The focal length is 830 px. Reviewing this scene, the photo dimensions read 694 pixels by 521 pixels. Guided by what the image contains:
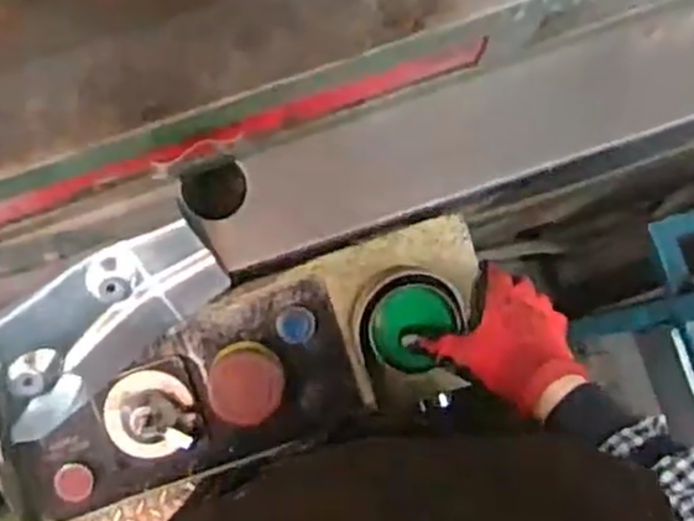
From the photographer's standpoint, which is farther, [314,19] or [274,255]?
[274,255]

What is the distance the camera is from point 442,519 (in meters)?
0.33

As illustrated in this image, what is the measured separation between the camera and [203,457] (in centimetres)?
64.1

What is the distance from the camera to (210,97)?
0.52 m

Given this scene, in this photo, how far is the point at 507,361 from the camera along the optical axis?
0.55 metres

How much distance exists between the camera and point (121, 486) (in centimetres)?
65.0

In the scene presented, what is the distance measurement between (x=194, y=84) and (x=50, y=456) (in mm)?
314

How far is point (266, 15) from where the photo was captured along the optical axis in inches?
19.84

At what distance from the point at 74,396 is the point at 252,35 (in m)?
0.30

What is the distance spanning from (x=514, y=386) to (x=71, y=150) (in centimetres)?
31.9

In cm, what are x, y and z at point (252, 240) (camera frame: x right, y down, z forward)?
(-7.2, -1.5, 63.0)

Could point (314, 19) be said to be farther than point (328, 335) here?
No

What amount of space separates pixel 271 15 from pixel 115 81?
102mm

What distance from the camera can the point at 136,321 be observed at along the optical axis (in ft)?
2.06

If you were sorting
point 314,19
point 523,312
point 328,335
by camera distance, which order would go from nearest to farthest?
point 314,19
point 523,312
point 328,335

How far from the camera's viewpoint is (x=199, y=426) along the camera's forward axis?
64.1 centimetres

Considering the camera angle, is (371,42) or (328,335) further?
(328,335)

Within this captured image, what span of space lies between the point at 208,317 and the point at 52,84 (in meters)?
0.22

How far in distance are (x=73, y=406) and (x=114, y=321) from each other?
0.07 metres

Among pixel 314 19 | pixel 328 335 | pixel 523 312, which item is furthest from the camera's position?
pixel 328 335

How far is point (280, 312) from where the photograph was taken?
0.65 meters

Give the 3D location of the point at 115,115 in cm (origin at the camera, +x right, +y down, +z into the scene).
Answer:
(-14.1, -8.8, 50.6)

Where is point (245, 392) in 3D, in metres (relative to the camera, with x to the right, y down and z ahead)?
(-0.074, 0.097, 0.605)
